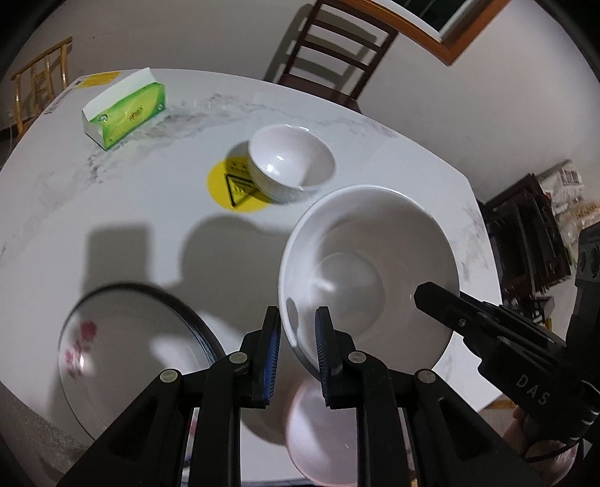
Can you tell how far pixel (413,301) is from the camera?
Answer: 148 mm
Camera-to-pixel (467,118) range?
Answer: 918 mm
What's the distance from my viewpoint to pixel (268,354)?
Answer: 82 mm
depth of pixel (241,208)
Answer: 282 mm
Pixel (305,228) or pixel (423,253), farther from camera?
Answer: Pixel (423,253)
Does pixel (212,137) fall at a range of less than 620 mm from the camera? Write 1 for yes and 0 for no.
Answer: 1
How far is pixel (268,354) to pixel (423,253)?
Answer: 118 mm
